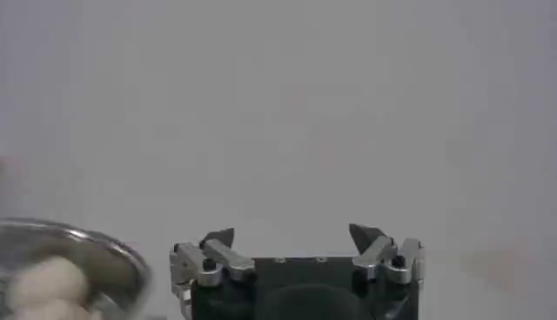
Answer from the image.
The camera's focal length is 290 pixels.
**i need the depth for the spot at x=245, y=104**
57.8 cm

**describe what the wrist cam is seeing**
A black gripper with two open metal-linked fingers sits at the bottom of the frame. At the lower left is part of a shiny metal bowl with pale, rounded items in it. The rest is a mostly plain light grey surface.

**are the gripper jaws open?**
Yes, they're spread apart.

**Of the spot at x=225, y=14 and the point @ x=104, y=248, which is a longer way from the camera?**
The spot at x=225, y=14

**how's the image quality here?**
It's soft and a bit blurry, with fairly flat, dim lighting.

